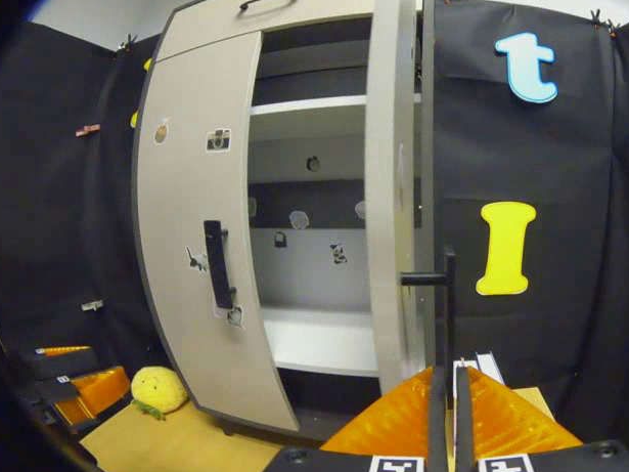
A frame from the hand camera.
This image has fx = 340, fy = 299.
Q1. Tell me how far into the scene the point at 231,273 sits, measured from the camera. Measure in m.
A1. roughly 0.508m

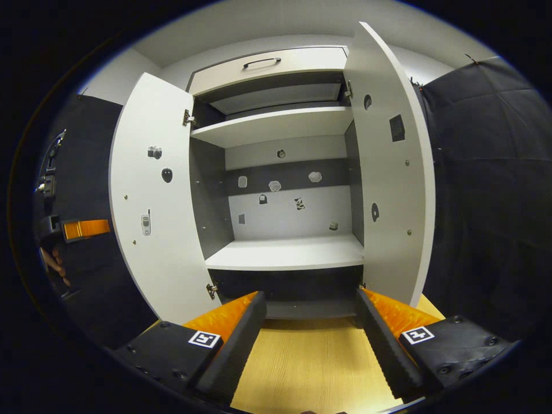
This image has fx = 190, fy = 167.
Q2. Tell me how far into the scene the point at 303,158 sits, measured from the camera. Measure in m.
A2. roughly 0.692m

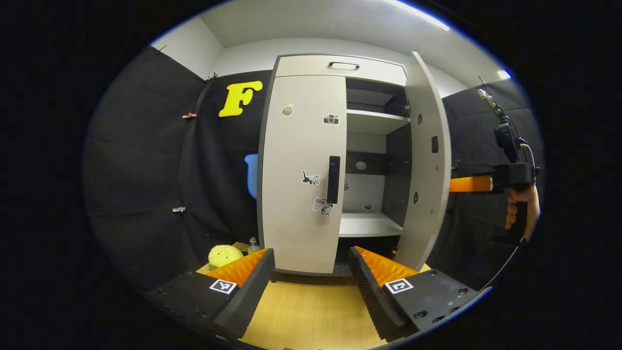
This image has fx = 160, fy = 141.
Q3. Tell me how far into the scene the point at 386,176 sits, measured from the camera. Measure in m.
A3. roughly 0.704m

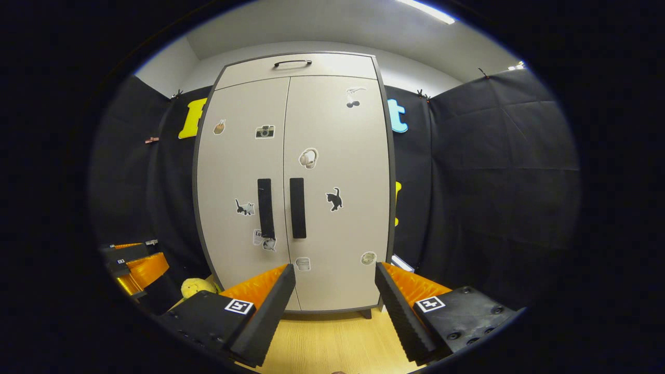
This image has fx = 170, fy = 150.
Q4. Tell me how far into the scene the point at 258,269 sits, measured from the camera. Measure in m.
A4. roughly 0.409m

